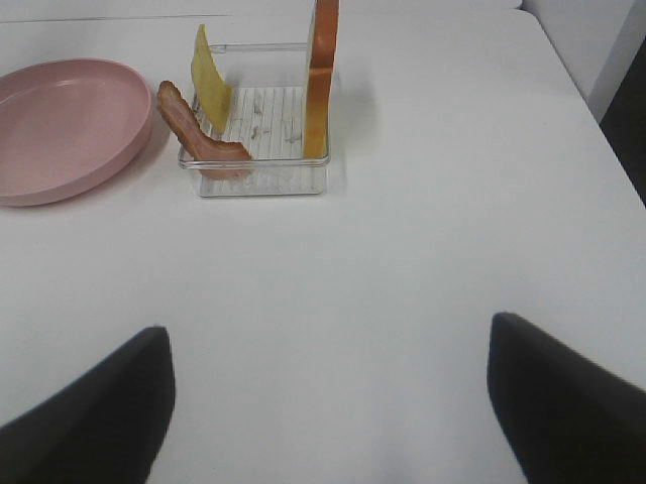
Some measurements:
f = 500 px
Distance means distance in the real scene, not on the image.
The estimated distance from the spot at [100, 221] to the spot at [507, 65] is 0.479 m.
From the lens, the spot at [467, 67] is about 0.599 m away.
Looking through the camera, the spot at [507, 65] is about 0.601 m away.
